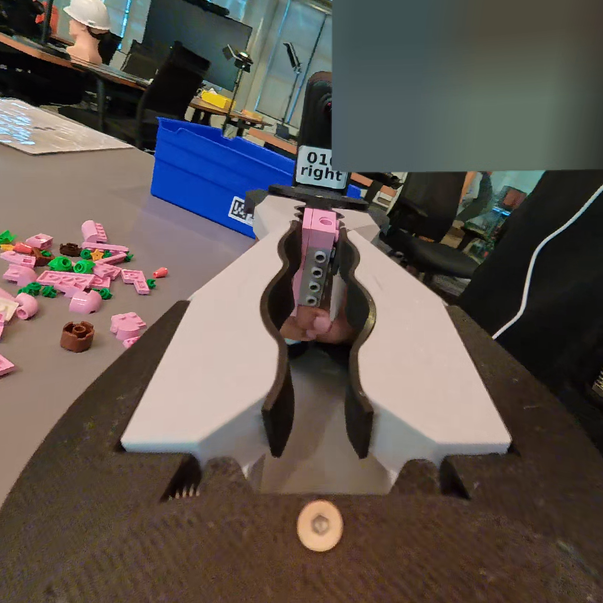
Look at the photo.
[request] Is the point at <504, 385> or is the point at <64, 127> the farther one from the camera?
A. the point at <504, 385>
B. the point at <64, 127>
[reply] B. the point at <64, 127>
[request] Is the point at <533, 248> or is the point at <598, 234> the farther one from the camera?
A. the point at <533, 248>
B. the point at <598, 234>
[reply] A. the point at <533, 248>
[request] Is the point at <595, 406> or is the point at <475, 360> the farther one from the camera?
A. the point at <595, 406>
B. the point at <475, 360>
[reply] A. the point at <595, 406>
